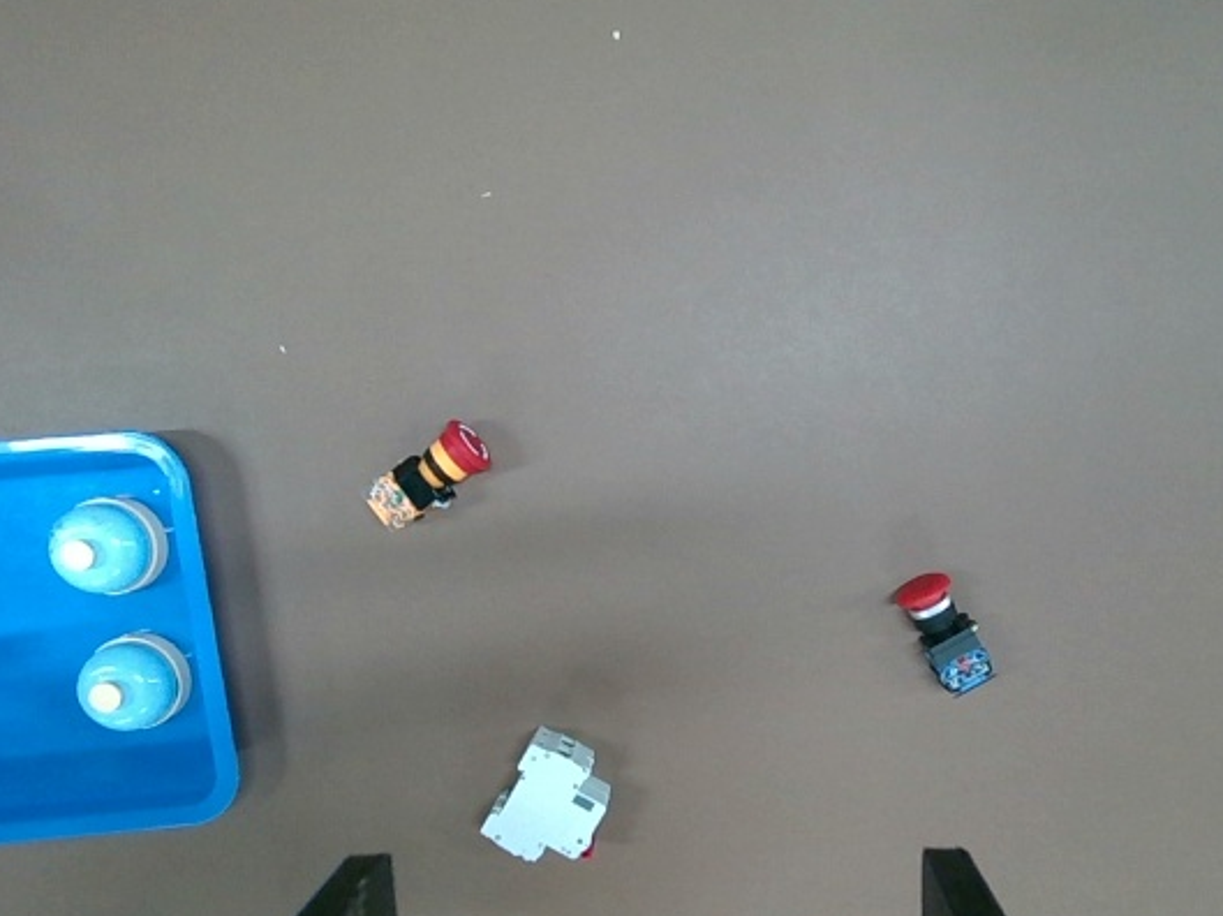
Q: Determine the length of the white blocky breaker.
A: 85 mm
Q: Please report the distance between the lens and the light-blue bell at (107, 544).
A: 557 mm
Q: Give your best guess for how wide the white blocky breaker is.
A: 60 mm
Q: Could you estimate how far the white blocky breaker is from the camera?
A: 596 mm
